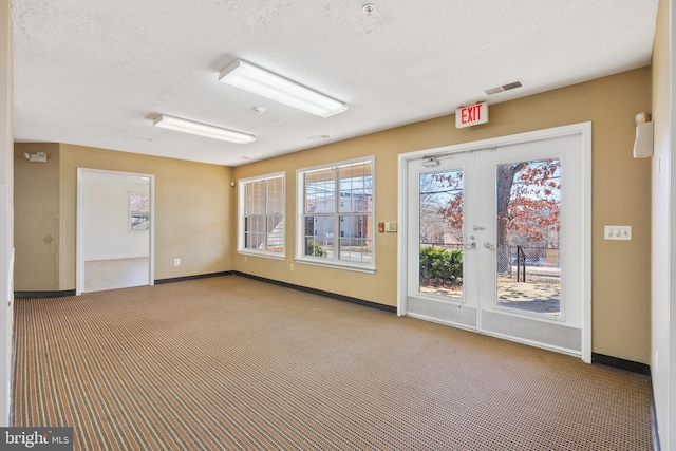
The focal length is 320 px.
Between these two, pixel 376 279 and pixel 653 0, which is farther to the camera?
pixel 376 279

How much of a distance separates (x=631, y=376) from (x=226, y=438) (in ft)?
10.2

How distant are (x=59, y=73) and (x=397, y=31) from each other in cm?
285

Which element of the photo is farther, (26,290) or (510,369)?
(26,290)

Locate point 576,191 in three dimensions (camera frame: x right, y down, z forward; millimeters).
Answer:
(2205, -313, 2998)

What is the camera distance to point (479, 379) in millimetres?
2570

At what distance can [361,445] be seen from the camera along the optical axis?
1.82 m

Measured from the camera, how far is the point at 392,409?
216 centimetres

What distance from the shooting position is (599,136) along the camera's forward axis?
9.32 feet

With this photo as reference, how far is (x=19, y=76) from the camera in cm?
282

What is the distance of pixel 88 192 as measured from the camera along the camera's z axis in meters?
9.86

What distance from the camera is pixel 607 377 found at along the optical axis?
2602 millimetres

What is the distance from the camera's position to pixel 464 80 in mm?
2938

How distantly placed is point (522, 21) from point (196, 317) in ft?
14.7

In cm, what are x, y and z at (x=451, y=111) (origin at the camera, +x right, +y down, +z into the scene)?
(131, -132, 374)

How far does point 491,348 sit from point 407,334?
849 millimetres

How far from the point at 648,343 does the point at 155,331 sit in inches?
185

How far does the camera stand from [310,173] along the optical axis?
5.81 m

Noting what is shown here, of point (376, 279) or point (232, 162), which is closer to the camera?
point (376, 279)

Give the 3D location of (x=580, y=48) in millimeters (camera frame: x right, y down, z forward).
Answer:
(1775, -1299, 2371)

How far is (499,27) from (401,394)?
2.61 metres

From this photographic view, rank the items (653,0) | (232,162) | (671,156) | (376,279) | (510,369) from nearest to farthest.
(671,156)
(653,0)
(510,369)
(376,279)
(232,162)

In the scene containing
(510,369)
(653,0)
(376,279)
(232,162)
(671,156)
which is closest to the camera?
(671,156)
